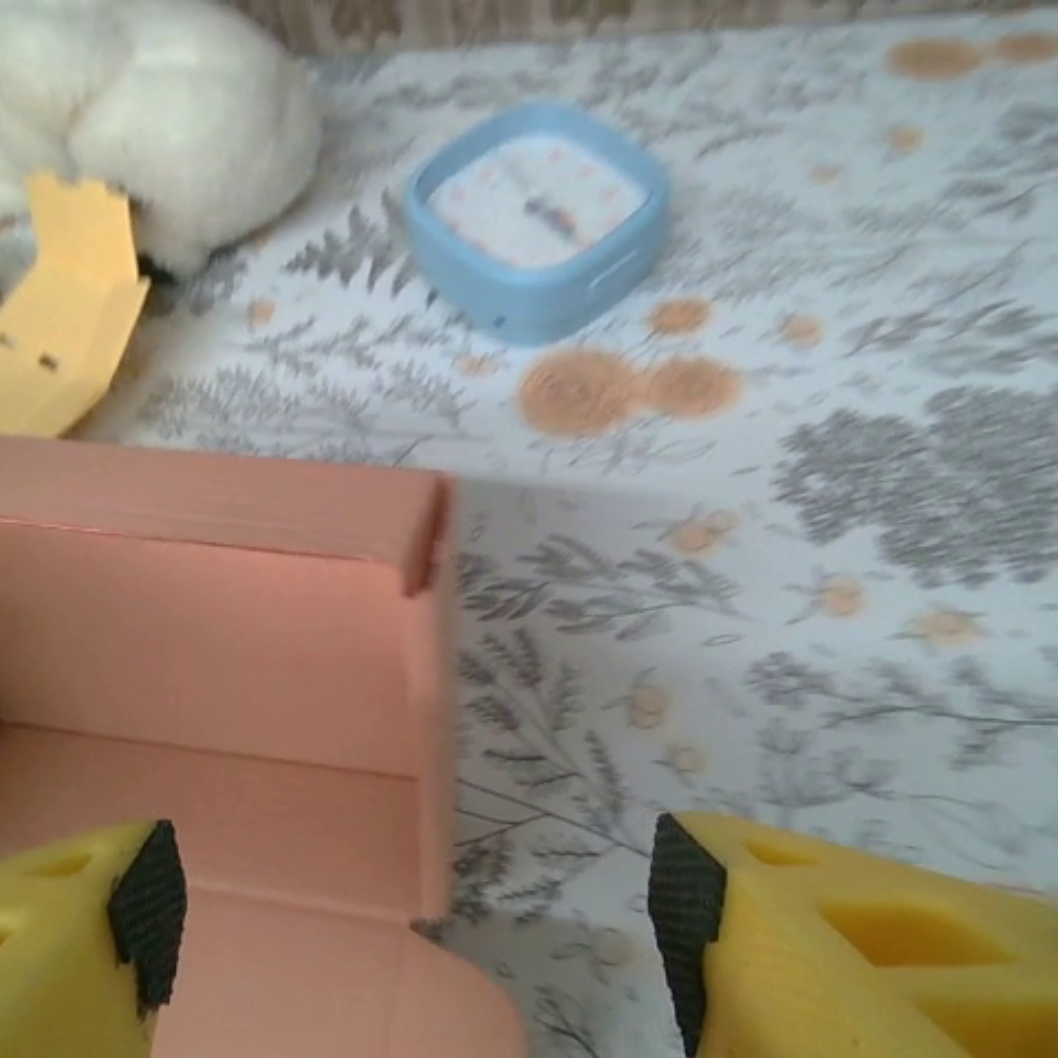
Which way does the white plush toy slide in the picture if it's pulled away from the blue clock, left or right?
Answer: left
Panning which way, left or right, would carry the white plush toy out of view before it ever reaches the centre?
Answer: right
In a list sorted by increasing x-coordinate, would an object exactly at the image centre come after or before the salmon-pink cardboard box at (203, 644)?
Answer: after
